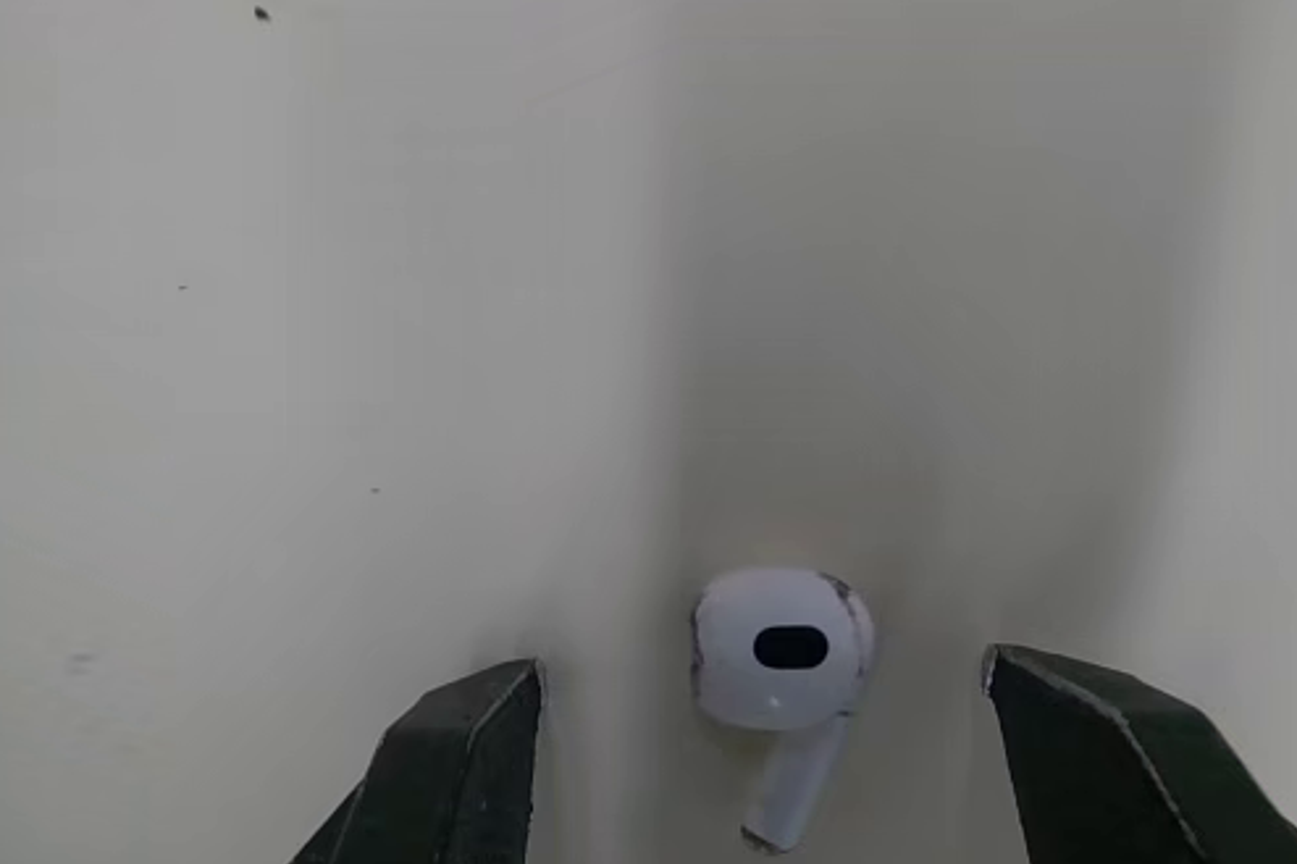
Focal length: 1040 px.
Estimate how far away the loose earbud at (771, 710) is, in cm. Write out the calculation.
Physical span ≈ 1.4 cm
Endpoints: (704, 710), (851, 710)
Apparent span = 851 − 704 = 147 px
Depth = focal length × physical span / apparent span = 1040 × 1.4 / 147 = 9.9 cm
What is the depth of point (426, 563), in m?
0.100
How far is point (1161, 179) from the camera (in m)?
0.090
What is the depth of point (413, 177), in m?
0.088
